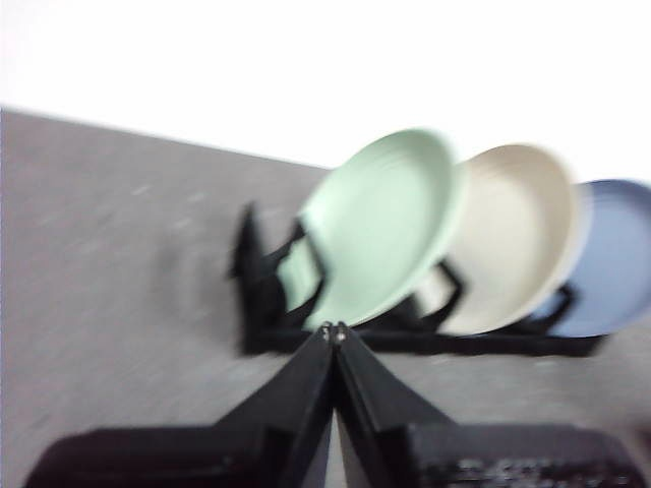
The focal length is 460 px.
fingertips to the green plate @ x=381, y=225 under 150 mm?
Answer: No.
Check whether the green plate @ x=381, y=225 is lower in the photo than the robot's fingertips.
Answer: No.
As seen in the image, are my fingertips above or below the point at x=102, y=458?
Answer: Above.
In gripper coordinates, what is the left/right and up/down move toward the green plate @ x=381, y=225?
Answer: Right: 45 mm, then down: 59 mm.
